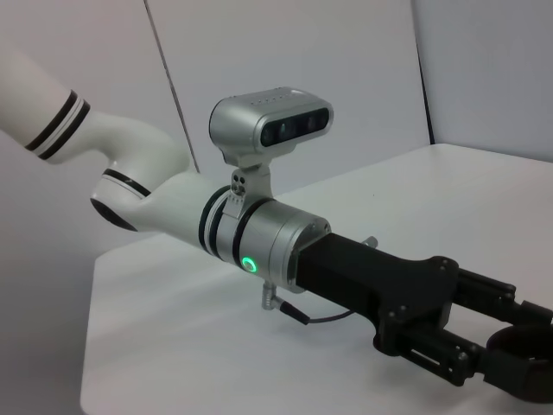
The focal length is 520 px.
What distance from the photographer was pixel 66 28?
677 millimetres

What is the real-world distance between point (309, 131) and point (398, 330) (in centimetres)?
14.5

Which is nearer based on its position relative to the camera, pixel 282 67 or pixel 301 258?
pixel 301 258

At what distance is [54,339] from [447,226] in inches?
22.87

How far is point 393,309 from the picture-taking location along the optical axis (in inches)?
11.75

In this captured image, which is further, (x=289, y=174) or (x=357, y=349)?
(x=289, y=174)

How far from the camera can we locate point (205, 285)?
0.584 metres

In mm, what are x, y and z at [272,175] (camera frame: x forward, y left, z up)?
(827, 15, 53)

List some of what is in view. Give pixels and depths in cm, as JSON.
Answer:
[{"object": "teacup", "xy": [523, 373], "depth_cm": 26.9}]

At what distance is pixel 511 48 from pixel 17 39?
63.0 centimetres

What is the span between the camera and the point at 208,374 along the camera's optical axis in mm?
422

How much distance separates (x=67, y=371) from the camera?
799 millimetres

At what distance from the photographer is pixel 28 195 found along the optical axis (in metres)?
0.716

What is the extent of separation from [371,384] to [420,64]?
633 millimetres

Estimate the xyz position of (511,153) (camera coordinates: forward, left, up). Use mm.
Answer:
(756, -329, 79)

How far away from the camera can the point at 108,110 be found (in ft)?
2.366

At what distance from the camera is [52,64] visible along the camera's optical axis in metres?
0.682

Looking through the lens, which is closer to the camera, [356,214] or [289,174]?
[356,214]
